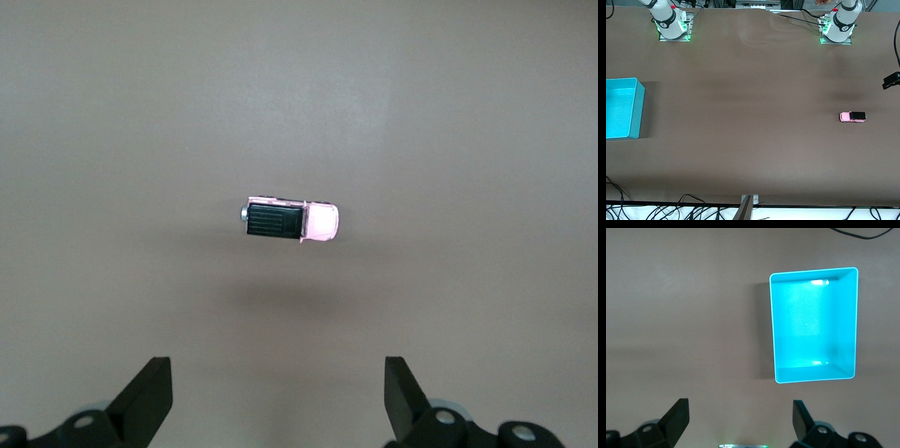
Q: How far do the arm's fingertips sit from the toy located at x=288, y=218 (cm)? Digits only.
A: 32.0
